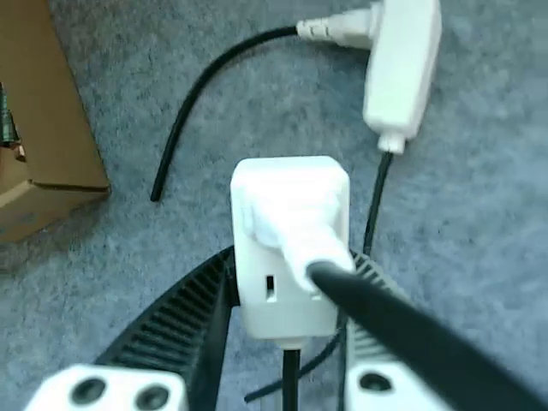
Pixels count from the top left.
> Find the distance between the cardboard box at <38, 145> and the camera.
204 millimeters.
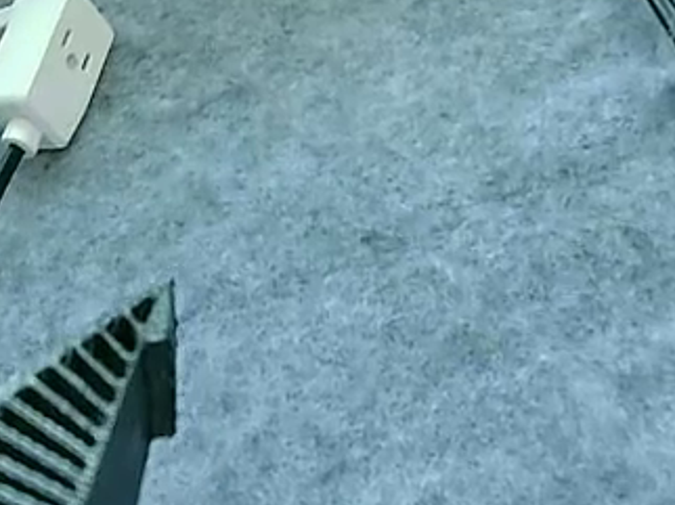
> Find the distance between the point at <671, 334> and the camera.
234 millimeters.
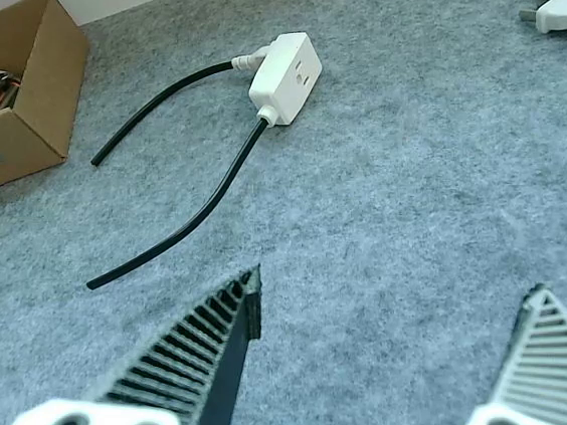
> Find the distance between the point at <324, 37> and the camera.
368 millimeters.
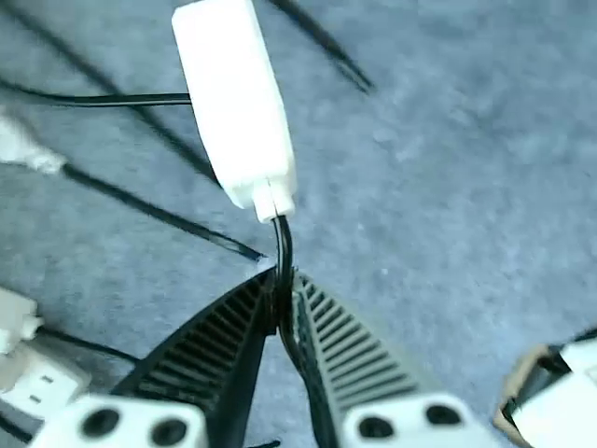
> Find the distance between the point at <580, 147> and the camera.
197 millimeters.
